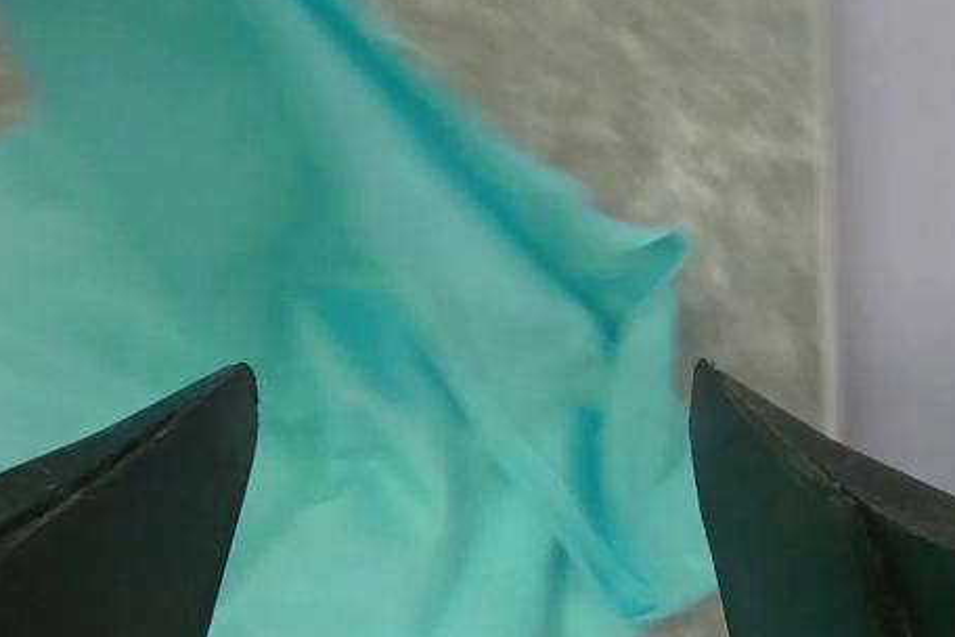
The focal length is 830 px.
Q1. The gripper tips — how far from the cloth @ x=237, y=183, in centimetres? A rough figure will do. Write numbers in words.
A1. twenty-eight centimetres

